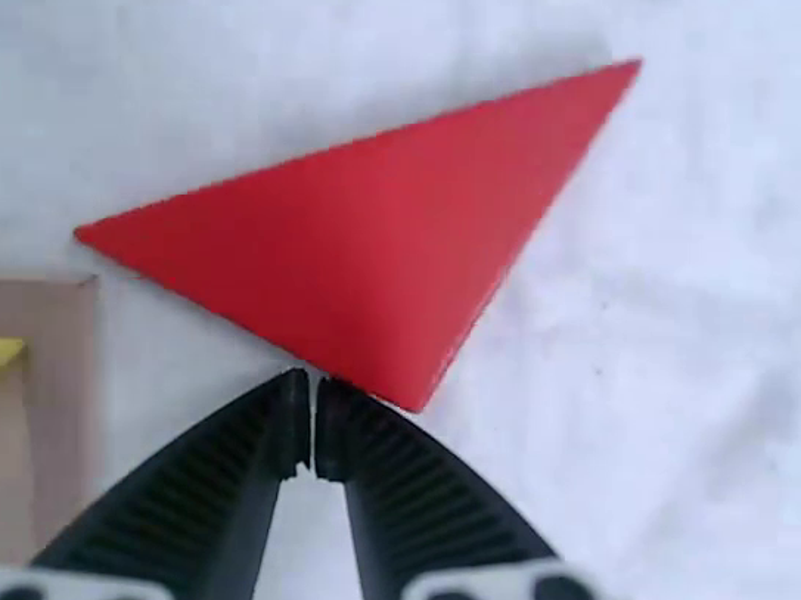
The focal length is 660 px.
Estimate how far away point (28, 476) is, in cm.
13.5
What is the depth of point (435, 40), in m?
0.117
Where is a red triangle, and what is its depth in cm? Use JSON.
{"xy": [360, 252], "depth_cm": 12.0}
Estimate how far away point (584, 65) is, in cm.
11.6
